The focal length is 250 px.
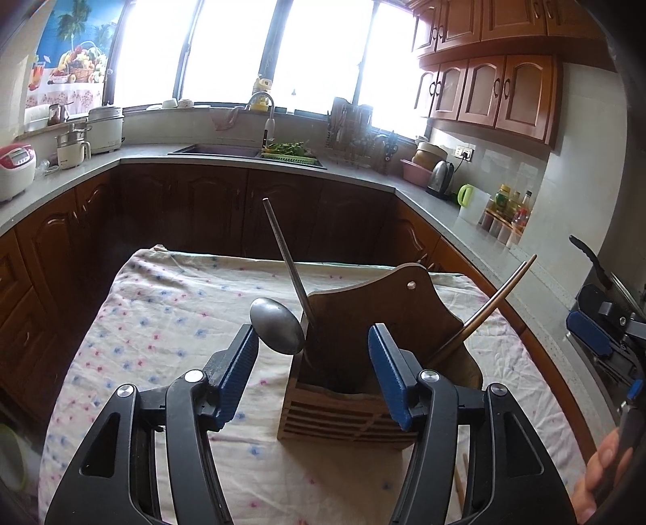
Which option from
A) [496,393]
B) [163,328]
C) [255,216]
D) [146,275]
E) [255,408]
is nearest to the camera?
[496,393]

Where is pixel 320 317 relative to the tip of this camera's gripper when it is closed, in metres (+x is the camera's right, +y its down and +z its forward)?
(0.008, 0.005, 0.058)

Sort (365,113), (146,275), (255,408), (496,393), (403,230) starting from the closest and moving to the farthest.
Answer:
(496,393) → (255,408) → (146,275) → (403,230) → (365,113)

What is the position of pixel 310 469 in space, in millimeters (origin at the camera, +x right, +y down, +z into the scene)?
(0, 197, 180)

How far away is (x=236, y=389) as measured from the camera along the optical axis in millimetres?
83

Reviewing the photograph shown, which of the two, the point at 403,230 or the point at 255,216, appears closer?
the point at 403,230

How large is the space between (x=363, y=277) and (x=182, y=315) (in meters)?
0.33

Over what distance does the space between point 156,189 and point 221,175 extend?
14.05 inches

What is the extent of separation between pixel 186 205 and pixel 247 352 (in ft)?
3.96

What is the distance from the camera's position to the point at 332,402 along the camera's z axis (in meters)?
0.15

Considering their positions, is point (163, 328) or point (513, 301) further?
point (513, 301)

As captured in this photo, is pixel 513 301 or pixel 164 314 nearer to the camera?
pixel 164 314

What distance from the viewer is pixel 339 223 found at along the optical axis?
4.051 feet

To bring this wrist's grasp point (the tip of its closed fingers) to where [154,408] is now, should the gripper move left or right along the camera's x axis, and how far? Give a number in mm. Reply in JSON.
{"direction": "left", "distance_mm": 52}

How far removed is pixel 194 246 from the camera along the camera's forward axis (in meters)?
1.24

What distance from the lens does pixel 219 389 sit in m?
0.07

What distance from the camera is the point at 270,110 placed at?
1.33 metres

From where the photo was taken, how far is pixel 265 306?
13.6 cm

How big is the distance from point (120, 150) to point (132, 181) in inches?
17.00

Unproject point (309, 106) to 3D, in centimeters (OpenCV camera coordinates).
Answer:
(-0.6, -112.1, 151.3)

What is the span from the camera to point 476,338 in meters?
0.38

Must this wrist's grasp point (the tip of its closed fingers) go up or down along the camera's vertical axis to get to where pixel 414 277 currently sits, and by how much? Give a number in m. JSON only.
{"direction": "up", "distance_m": 0.026}

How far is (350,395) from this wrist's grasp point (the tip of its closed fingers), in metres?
0.06

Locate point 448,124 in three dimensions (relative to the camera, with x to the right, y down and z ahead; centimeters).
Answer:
(93.2, -95.0, 130.6)

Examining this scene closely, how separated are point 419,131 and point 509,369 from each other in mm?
1898

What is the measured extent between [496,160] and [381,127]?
912mm

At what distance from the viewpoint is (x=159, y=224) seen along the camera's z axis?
1135mm
